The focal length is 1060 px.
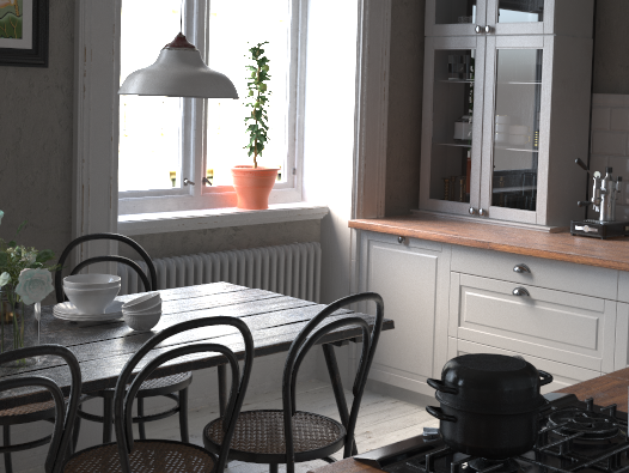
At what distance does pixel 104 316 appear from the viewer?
3.38 meters

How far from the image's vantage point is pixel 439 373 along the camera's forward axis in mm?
4931

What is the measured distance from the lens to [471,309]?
4.77 meters

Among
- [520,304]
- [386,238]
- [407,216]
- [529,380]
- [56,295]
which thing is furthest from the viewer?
[407,216]

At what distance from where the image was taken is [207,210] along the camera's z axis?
5051 mm

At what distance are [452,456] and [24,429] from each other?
105 inches

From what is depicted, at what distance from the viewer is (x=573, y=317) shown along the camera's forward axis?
14.4ft

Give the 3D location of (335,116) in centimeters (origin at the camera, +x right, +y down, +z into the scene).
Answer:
(11, -60, 532)

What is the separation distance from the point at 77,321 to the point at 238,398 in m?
0.73

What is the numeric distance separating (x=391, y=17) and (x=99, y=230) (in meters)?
1.95

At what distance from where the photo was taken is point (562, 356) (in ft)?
14.5

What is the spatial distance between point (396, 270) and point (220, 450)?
2289mm

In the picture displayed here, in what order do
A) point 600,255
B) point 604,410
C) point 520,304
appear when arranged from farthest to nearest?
point 520,304, point 600,255, point 604,410

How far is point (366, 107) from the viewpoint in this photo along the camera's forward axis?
5.23 m

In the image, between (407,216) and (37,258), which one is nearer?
(37,258)

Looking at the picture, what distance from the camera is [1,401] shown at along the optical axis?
2.63 metres

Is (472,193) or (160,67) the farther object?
(472,193)

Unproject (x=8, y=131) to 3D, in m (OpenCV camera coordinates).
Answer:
(-1.13, -0.39, 3.99)

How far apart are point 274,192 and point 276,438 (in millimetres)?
2314

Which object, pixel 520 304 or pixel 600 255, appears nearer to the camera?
pixel 600 255

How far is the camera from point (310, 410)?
502 cm

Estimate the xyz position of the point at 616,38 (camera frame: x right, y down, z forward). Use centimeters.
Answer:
(148, -96, 505)

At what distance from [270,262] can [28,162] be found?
145 centimetres
